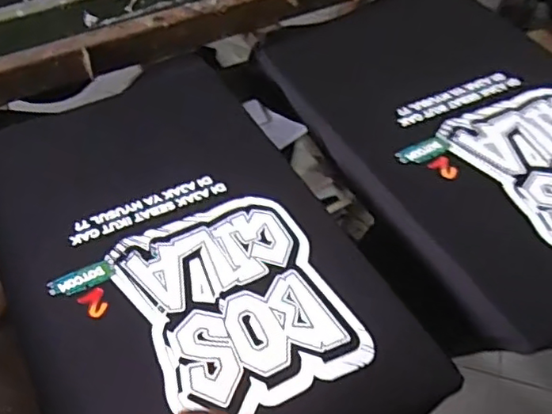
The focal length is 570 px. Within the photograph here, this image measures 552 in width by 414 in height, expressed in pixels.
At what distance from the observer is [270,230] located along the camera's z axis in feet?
2.336

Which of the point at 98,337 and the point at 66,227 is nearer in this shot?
the point at 98,337

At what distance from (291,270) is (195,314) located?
126 mm

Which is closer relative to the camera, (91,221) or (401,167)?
(91,221)

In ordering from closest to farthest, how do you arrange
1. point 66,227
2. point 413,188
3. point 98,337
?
point 98,337 → point 66,227 → point 413,188

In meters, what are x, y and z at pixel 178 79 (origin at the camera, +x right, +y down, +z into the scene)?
(-0.150, -0.190, 0.881)

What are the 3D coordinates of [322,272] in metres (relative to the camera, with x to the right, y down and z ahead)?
(0.052, 0.078, 0.674)

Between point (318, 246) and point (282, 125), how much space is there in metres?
0.680

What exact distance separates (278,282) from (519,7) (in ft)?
2.925

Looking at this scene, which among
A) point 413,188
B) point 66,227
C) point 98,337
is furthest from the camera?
point 413,188

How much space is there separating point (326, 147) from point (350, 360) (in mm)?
337

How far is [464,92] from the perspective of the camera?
91.4 centimetres

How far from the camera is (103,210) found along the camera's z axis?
712 mm

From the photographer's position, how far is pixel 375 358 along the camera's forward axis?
1.990 ft

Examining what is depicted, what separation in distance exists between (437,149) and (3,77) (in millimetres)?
634

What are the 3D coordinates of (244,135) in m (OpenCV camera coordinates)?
(-0.047, -0.095, 0.808)

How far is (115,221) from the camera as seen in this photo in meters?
0.702

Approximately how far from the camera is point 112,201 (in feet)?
2.370

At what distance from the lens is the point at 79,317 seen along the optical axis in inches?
23.76

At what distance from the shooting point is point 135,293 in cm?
63.6

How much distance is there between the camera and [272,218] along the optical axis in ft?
2.370

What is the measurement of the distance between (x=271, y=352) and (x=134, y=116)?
41.4cm
